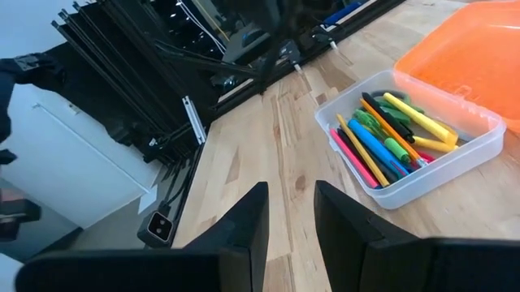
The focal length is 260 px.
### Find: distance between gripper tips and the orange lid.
About 375 mm.

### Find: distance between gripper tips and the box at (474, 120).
About 245 mm.

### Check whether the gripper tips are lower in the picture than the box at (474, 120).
Yes.

